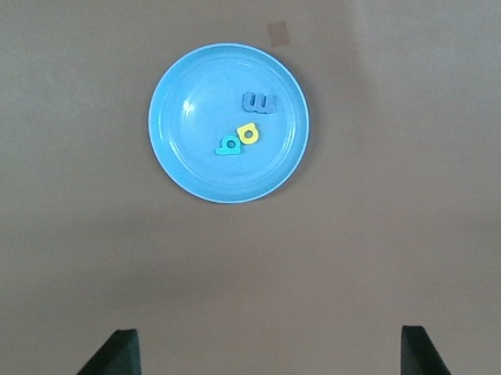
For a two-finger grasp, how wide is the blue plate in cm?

19.8 centimeters

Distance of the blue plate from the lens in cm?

56.2 centimeters

